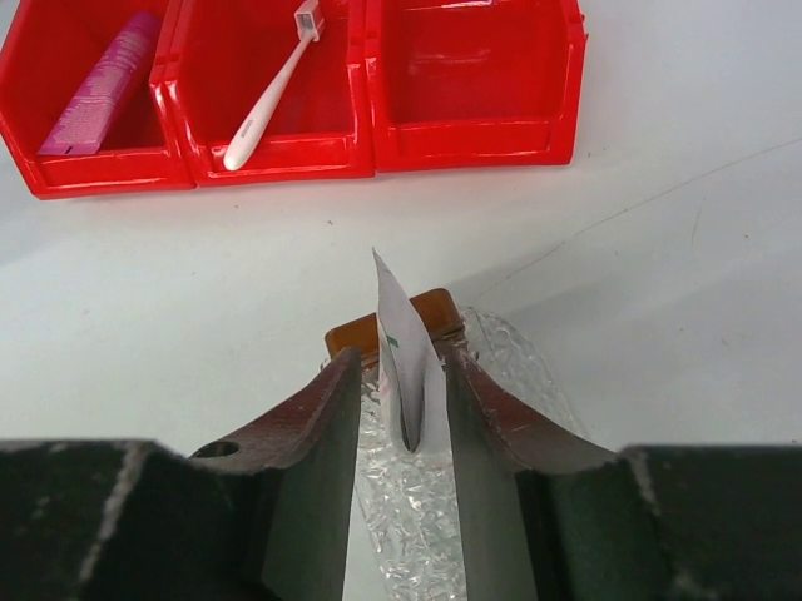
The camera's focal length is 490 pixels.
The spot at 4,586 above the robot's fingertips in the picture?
No
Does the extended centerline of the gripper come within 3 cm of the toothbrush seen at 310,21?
No
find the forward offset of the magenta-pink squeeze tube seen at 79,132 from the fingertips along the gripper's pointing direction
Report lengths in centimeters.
21.9
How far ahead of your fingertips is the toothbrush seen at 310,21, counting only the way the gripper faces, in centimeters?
31.8
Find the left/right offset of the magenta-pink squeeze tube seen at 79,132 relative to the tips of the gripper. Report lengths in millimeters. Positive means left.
223
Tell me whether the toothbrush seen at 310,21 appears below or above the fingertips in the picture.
Above
